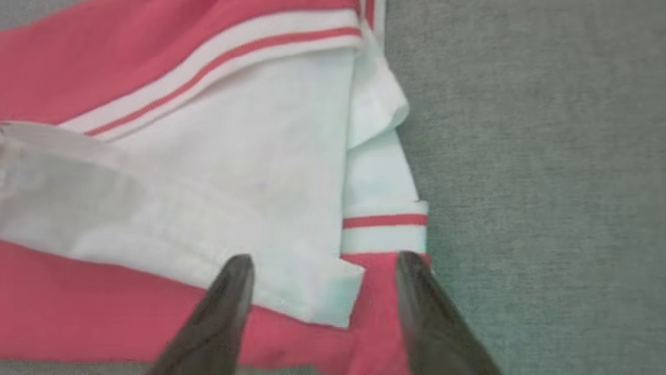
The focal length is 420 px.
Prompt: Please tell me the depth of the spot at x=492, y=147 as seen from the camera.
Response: It's roughly 15.3 cm from the lens.

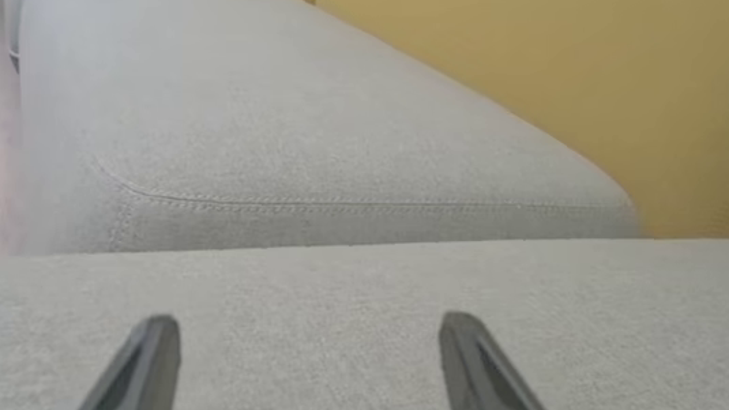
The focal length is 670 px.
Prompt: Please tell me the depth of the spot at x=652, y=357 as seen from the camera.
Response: It's roughly 29.4 cm from the lens.

